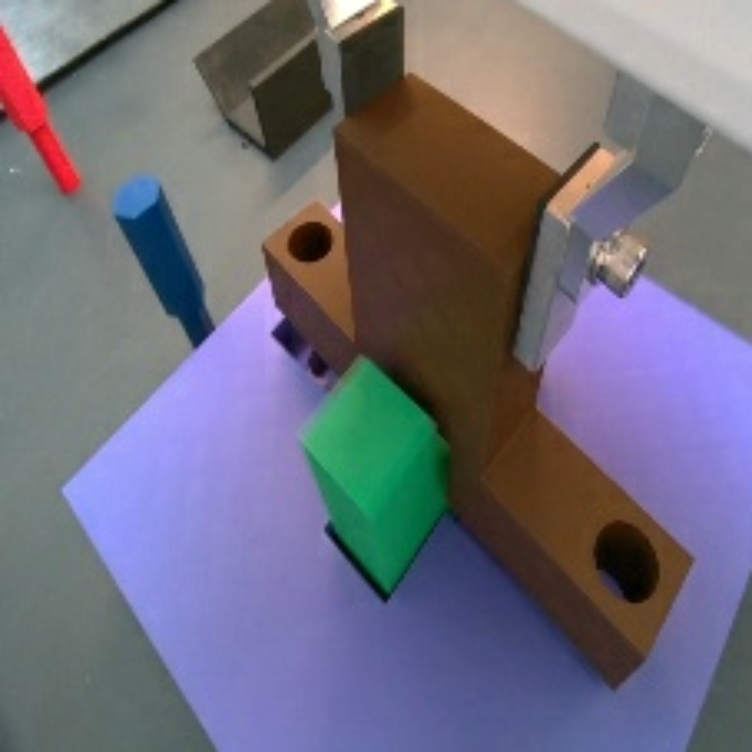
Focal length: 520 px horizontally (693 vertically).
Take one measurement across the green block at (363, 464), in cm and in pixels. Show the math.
Real size ≈ 5.8 cm
Edges: (315, 416), (430, 531)
Apparent size = √((430 - 315)² + (531 - 416)²) = 163 px
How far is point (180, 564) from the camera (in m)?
0.202
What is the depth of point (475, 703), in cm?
17.4
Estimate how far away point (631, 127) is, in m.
0.098
